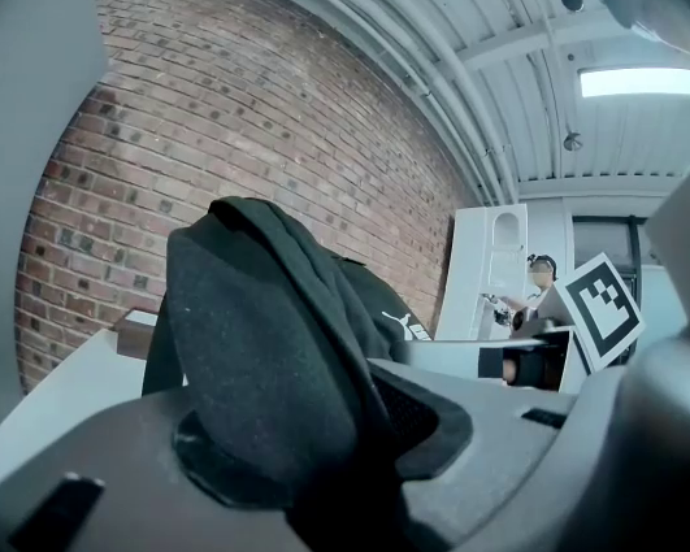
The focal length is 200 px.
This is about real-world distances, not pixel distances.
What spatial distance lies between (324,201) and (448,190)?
1.314m

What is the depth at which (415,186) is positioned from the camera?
117.1 cm

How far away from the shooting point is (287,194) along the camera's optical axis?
0.651 metres

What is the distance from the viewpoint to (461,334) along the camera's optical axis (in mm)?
1283

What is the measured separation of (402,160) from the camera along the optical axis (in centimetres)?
107.1

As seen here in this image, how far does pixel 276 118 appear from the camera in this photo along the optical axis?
57.7cm

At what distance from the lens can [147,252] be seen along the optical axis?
387mm

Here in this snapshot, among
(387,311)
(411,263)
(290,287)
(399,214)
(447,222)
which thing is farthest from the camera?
(447,222)

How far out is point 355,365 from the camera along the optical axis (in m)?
0.091

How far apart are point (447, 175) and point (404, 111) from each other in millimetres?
680

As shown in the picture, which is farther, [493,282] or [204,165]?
[493,282]

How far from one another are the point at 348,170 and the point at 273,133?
0.365 meters

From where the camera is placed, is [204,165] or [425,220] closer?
[204,165]

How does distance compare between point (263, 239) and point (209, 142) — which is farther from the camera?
point (209, 142)

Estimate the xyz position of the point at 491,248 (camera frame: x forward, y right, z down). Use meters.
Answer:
(1.237, 1.037, -0.180)

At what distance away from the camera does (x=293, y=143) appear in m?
0.634

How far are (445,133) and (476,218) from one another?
79.0 centimetres

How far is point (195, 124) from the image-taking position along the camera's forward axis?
0.410 meters

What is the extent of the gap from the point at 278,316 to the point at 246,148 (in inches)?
27.34

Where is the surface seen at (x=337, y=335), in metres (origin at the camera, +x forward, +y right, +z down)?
(0.096, -0.004, 0.030)

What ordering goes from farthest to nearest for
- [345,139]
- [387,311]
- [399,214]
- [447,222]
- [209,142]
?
[447,222], [399,214], [345,139], [209,142], [387,311]

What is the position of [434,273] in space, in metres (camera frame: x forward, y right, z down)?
(1.421, 0.667, -0.016)

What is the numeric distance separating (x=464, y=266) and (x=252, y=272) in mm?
1568
